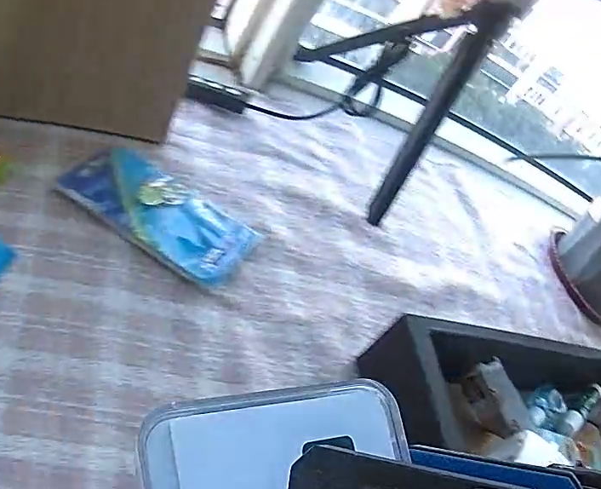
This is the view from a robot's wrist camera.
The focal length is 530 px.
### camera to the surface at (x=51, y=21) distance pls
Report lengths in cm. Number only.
25.7

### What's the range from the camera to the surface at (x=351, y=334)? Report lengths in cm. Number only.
29.2

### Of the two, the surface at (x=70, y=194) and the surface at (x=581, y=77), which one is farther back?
surface at (x=581, y=77)

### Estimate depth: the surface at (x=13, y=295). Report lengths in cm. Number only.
21.1

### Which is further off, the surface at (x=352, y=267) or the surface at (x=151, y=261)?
surface at (x=352, y=267)

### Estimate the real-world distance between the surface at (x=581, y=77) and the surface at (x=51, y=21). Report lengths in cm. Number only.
53.4

